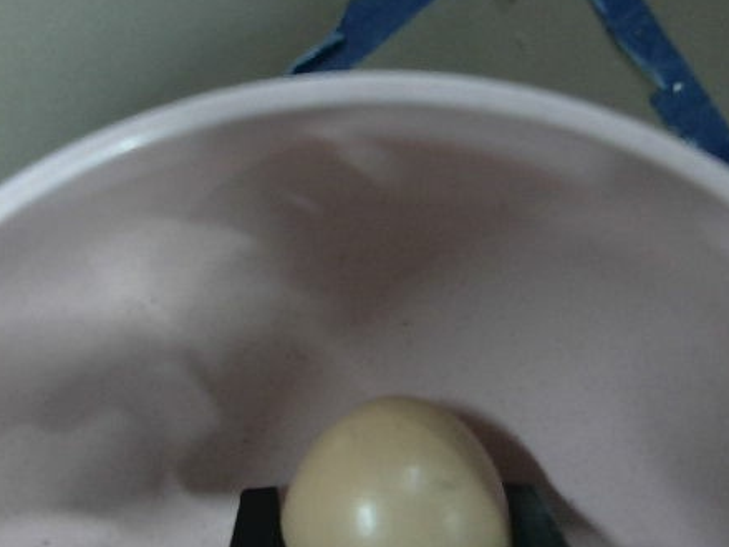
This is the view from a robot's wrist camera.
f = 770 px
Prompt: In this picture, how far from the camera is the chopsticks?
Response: Can't see any chopsticks.

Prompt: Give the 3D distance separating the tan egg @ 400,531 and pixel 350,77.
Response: 8.0 cm.

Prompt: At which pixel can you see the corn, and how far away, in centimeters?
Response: No corn visible.

